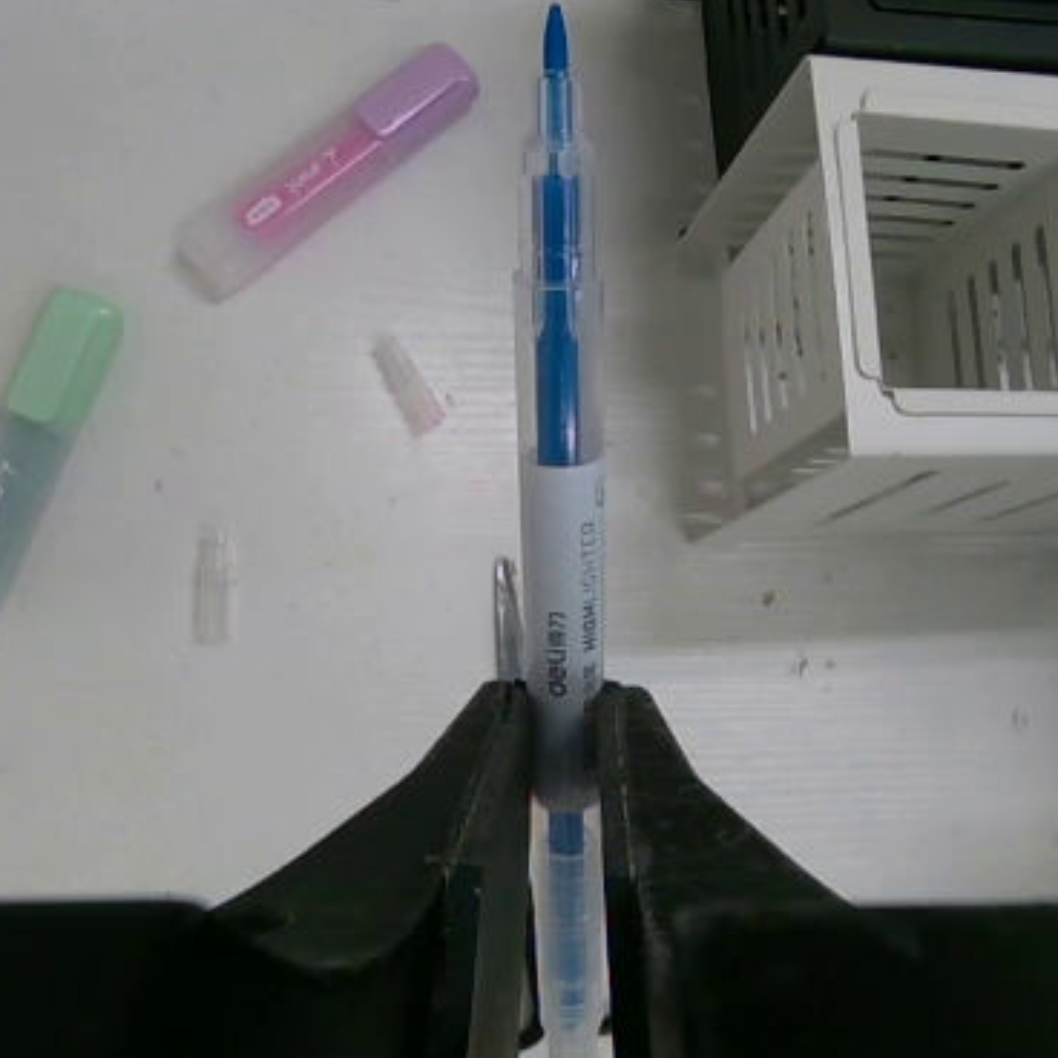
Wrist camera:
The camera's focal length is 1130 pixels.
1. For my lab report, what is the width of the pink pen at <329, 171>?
Roughly 23 millimeters.
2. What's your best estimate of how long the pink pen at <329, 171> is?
Roughly 117 millimeters.
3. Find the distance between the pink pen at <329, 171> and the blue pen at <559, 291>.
Roughly 289 millimeters.
